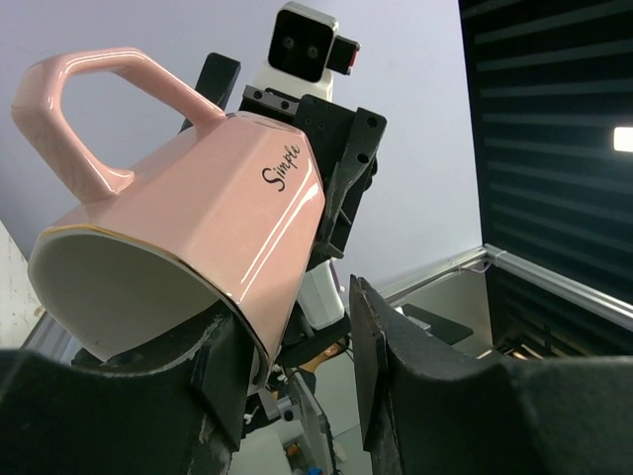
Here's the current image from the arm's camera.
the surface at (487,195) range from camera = 2.980 meters
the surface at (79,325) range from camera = 0.130 meters
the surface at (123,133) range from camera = 0.669 meters
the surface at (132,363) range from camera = 0.077 meters
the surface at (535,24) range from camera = 2.018 meters
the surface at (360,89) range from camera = 0.782 meters
